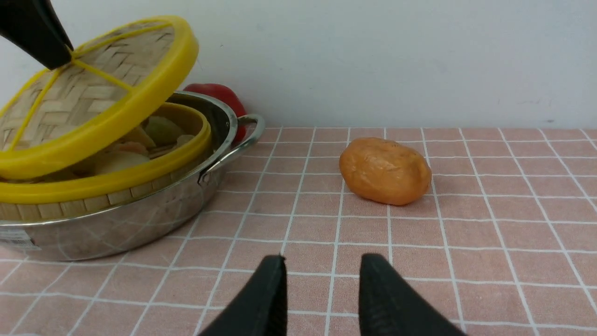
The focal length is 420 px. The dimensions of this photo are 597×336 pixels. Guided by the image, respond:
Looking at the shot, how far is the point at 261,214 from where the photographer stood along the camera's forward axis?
395 millimetres

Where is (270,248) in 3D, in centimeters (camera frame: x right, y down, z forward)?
(-2.4, 6.3, 35.2)

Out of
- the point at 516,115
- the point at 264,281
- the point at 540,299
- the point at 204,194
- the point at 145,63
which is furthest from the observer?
the point at 516,115

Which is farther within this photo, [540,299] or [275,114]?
[275,114]

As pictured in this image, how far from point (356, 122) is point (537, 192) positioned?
0.746ft

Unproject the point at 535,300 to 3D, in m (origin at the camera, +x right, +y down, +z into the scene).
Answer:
(0.162, 0.087, 0.290)

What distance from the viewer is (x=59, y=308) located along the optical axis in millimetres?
309

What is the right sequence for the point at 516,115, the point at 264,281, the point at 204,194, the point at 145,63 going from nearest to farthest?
the point at 264,281, the point at 145,63, the point at 204,194, the point at 516,115

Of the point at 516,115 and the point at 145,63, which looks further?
the point at 516,115

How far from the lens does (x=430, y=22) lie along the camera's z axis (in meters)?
0.46

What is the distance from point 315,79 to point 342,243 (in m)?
0.24

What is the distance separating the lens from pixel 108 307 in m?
0.31

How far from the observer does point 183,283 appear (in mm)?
323

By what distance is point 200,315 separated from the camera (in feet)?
0.97

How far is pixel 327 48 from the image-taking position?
1.626 feet

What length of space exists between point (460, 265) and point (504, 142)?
0.738ft

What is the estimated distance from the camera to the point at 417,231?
0.36m

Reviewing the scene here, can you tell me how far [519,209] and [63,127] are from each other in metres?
0.38

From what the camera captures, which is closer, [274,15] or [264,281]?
[264,281]

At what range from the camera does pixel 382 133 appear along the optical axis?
1.738ft

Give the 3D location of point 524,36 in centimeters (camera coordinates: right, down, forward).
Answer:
(24.4, -14.7, 45.9)

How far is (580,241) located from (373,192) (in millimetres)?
167

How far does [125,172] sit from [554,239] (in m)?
0.34
